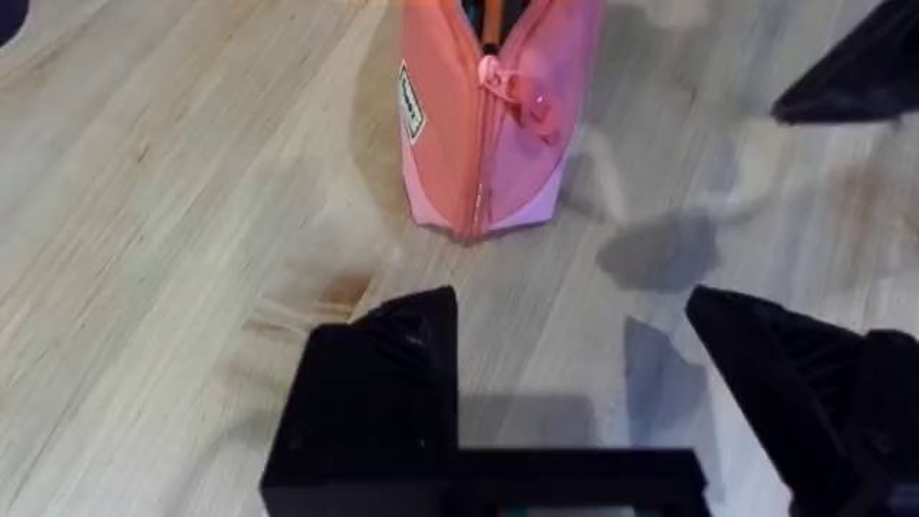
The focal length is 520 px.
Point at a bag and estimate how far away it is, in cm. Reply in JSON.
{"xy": [493, 86], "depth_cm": 20.5}
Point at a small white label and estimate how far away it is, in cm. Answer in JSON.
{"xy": [409, 106], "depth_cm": 26.1}
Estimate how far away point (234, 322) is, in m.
0.262
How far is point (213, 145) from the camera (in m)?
0.293
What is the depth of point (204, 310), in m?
0.263
